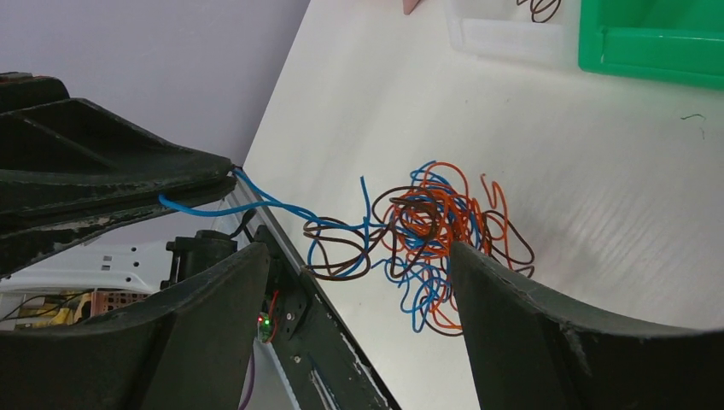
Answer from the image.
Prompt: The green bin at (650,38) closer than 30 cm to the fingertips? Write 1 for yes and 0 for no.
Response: 1

